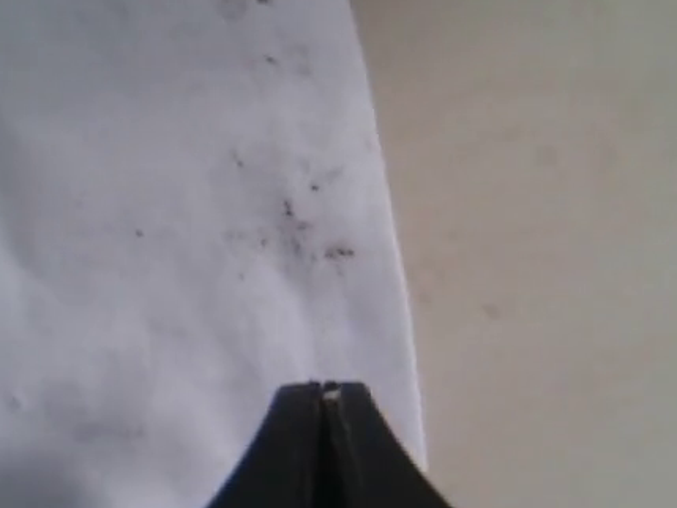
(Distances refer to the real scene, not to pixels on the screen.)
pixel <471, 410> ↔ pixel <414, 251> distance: 4 centimeters.
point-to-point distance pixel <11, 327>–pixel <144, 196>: 4 centimeters.
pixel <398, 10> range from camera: 15 centimeters.
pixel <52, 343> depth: 17 centimeters.
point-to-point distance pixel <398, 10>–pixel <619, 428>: 10 centimeters.
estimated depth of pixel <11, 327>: 17 centimeters.
